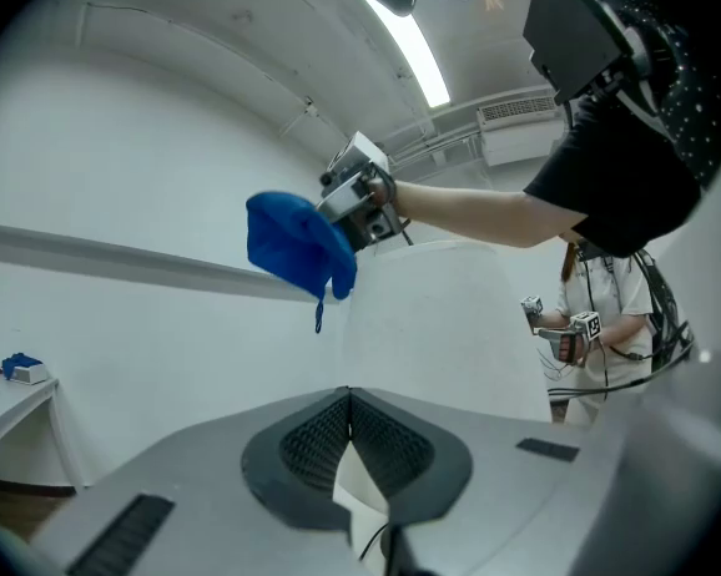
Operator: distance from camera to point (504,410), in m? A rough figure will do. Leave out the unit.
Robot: 0.08
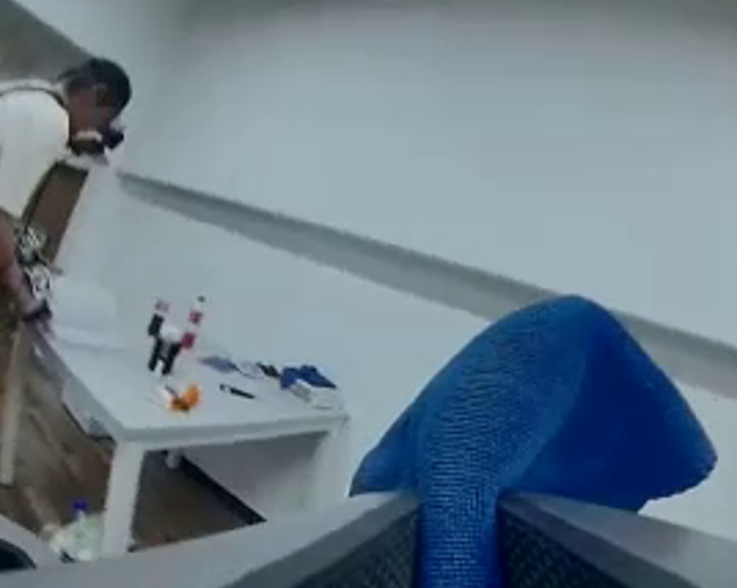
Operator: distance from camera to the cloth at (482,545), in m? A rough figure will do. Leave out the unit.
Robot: 0.09
